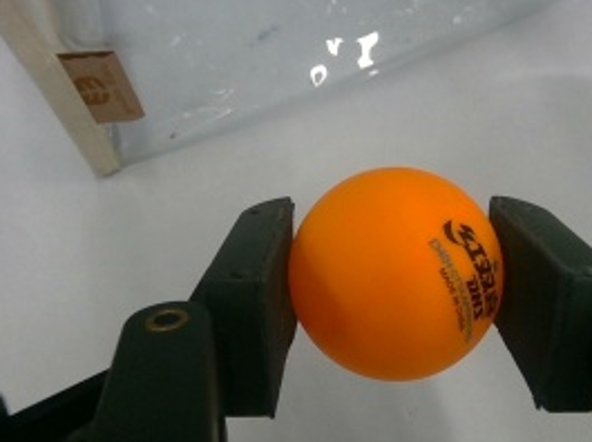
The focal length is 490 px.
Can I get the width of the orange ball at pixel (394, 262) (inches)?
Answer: 1.6 in
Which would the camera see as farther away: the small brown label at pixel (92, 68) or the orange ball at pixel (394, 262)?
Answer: the small brown label
